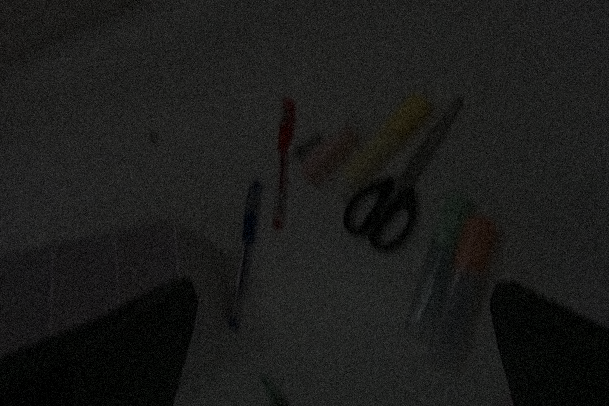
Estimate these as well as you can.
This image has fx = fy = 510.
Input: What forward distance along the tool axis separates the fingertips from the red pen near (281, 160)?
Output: 11.8in.
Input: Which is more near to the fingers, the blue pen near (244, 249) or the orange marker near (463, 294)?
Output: The orange marker.
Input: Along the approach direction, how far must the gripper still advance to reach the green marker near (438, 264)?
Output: 5.9in.
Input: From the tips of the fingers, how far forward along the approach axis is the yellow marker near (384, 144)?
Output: 10.5in.
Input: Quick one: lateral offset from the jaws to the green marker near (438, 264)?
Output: 3.0in right.
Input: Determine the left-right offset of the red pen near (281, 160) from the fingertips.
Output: 2.4in left.
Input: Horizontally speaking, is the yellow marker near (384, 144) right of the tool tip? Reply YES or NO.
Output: YES.
